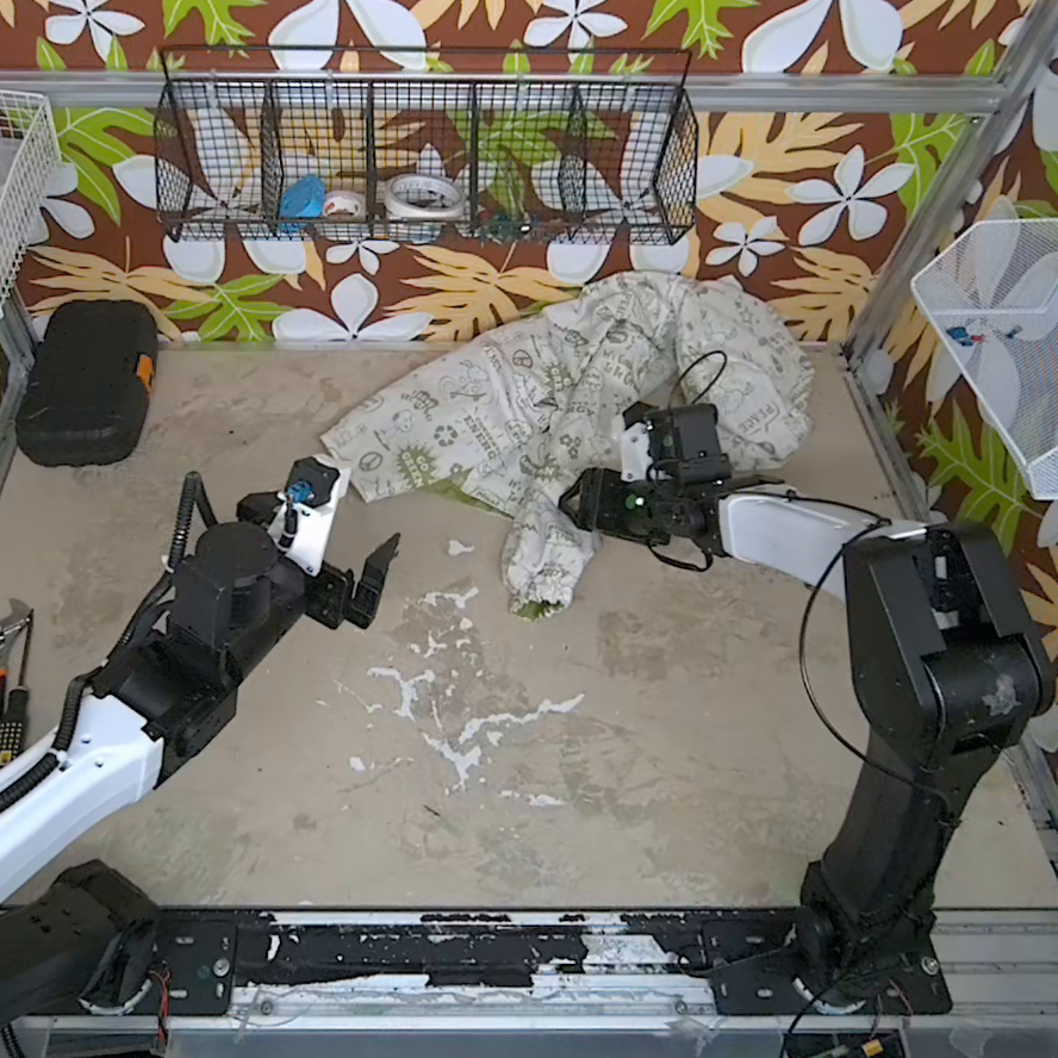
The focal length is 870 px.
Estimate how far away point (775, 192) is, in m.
1.076
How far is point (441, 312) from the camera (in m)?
1.229
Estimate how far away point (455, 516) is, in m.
1.055
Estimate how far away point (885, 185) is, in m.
1.070
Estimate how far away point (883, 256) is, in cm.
116.3
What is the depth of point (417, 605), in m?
0.982
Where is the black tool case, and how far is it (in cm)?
(92, 373), 114.4 cm
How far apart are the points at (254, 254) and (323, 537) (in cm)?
57.6
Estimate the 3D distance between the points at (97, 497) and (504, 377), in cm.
52.9
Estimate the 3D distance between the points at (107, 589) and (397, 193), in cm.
55.7
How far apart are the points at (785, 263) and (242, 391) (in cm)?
75.0
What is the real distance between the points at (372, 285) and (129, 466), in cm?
40.1
